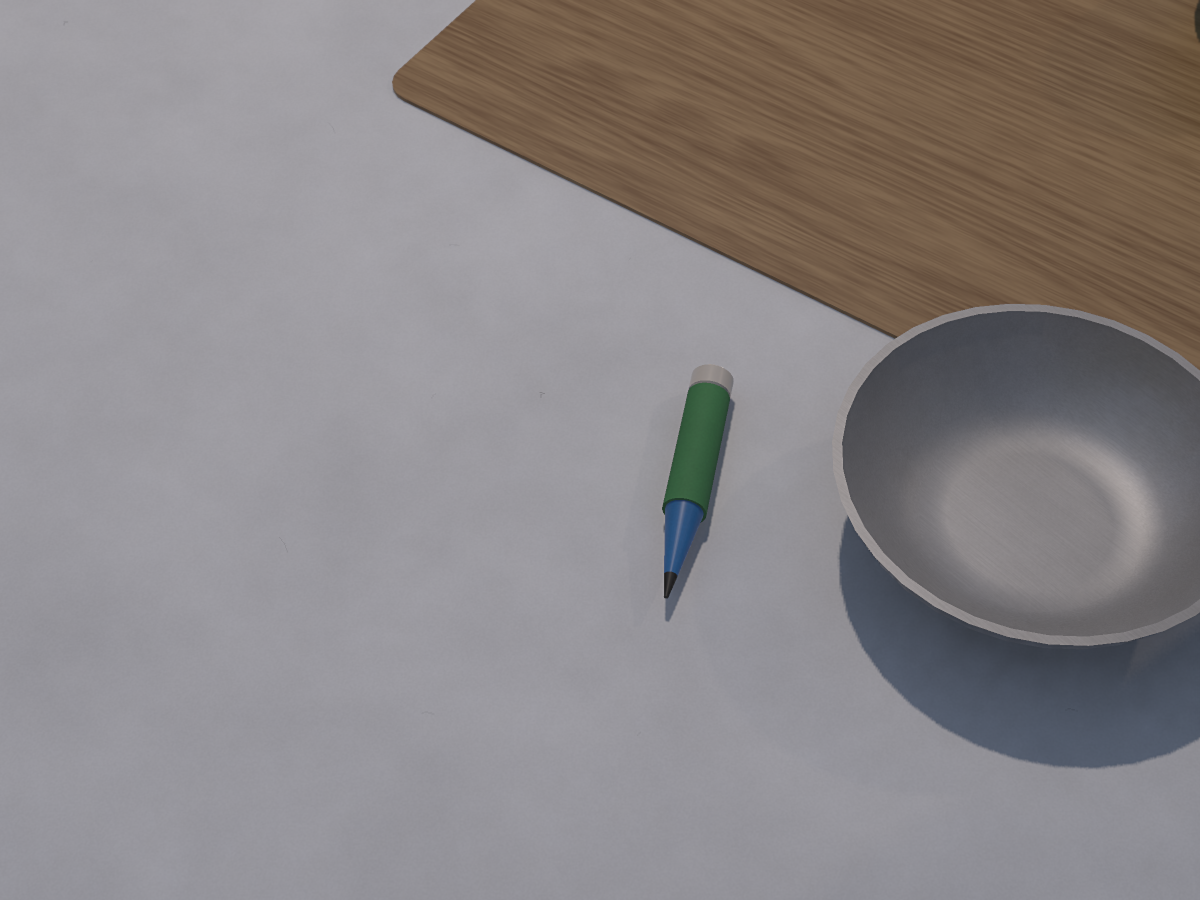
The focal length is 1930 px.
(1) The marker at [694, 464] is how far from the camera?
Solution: 60.0 cm.
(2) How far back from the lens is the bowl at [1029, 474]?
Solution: 60.8 cm.
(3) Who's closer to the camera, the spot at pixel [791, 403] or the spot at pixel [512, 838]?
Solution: The spot at pixel [512, 838].
